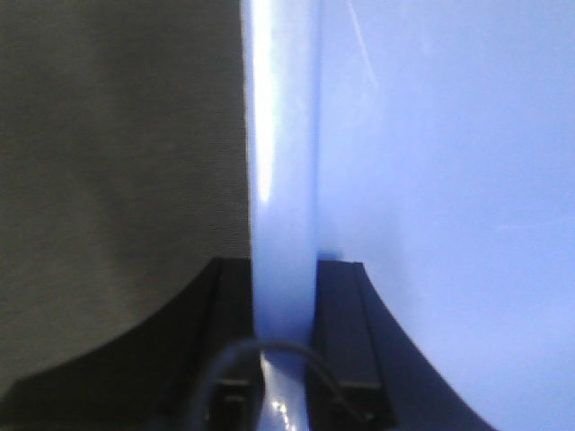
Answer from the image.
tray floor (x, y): [448, 179]
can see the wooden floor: No
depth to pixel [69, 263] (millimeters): 271
